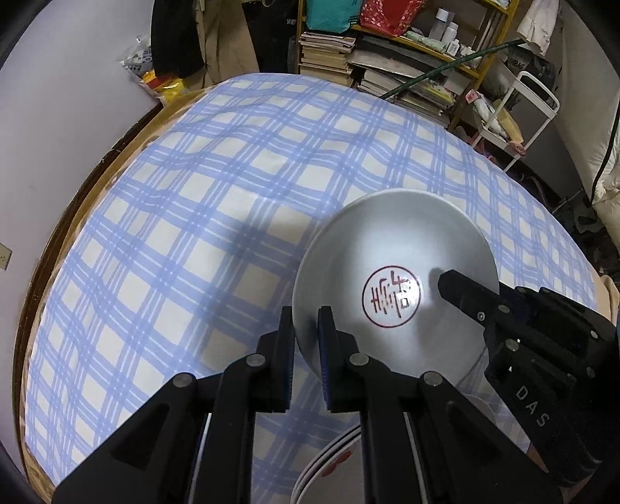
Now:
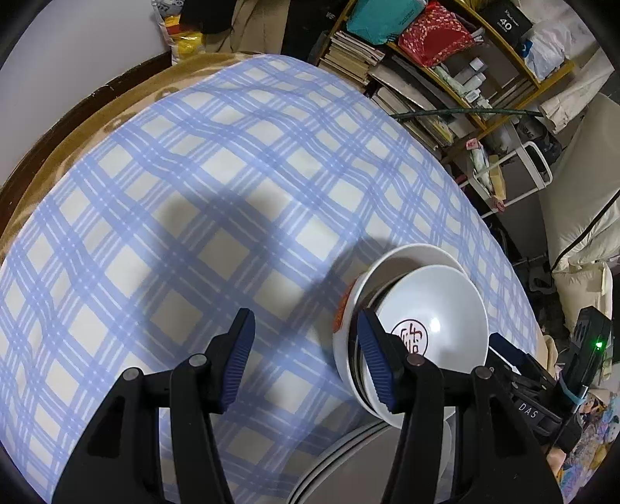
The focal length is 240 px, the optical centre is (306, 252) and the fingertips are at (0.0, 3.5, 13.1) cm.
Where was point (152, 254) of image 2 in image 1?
[149, 273]
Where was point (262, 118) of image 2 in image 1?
[225, 136]
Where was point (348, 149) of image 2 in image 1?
[314, 135]
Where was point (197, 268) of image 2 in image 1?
[184, 276]
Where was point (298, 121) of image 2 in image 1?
[259, 127]
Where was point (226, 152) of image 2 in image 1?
[196, 175]
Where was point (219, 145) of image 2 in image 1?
[190, 171]
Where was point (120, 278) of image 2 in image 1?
[129, 298]
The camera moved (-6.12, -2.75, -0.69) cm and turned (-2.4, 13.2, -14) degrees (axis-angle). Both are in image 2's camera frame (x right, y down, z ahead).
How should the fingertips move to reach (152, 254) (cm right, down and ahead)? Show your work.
In image 1: (149, 273)
Lens distortion: too large to triangulate
Depth ≈ 14.7 cm
Right of the camera ≈ -11.1 cm
Down from the camera ≈ 0.1 cm
Offset = (right, down, depth) − fingertips = (-11.1, 0.1, 14.7) − (0.0, 3.5, 13.1) = (-11.1, -3.4, 1.6) cm
Between the fingers? no
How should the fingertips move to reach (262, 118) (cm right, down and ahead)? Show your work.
In image 1: (225, 136)
Lens distortion: noticeable, but triangulation still works here
With the camera's turn undone = (225, 136) rotated by (2.4, -13.2, 14) degrees = (192, 85)
Disparity in x = 192 − 262 = -70 px
Pixels from centre = 192 − 306 = -114 px
Depth = (focal length × move right − pixels from centre × move ahead) ÷ disparity = (240 × (-6.12) − (-114) × (-0.69)) ÷ (-70) = (-1468.8 − 78.66) ÷ (-70) = -1547.46 ÷ (-70) = 22.1 cm
Right of the camera ≈ -4.7 cm
Down from the camera ≈ -14.2 cm
Offset = (right, down, depth) − fingertips = (-4.7, -14.2, 22.1) − (0.0, 3.5, 13.1) = (-4.7, -17.7, 9.0) cm
Between the fingers? no
